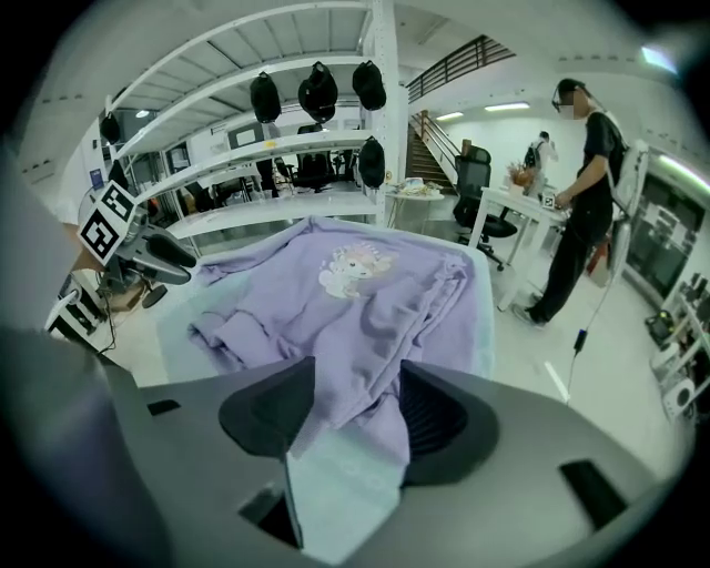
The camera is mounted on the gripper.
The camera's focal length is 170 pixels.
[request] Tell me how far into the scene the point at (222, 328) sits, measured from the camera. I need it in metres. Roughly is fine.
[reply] Close to 0.21 m.
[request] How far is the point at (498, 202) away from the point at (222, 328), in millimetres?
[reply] About 1509 mm, straight-line.
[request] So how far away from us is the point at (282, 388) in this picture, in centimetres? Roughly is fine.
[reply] Around 6 cm.
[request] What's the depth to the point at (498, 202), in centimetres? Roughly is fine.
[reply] Its depth is about 90 cm.
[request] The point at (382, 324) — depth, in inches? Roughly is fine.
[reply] It's roughly 9 in from the lens.
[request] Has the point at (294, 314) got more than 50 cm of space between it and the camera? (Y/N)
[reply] N.
